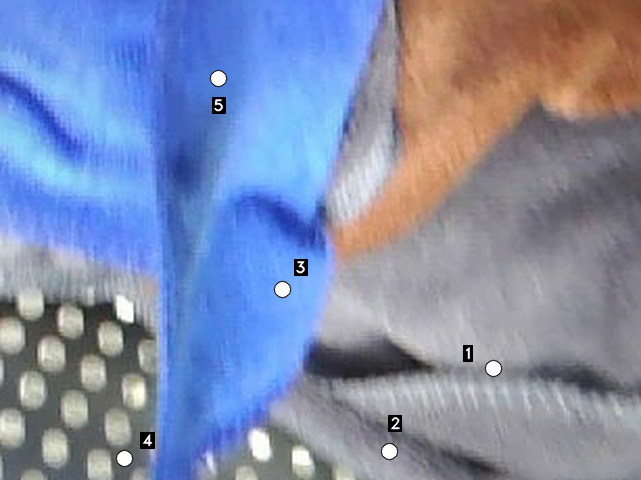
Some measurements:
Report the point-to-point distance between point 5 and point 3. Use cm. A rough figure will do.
4
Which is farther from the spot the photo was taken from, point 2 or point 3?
point 2
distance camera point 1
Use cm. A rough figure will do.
20
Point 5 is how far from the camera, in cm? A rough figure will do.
14
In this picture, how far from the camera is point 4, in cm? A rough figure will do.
22
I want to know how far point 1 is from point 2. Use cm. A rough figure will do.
3
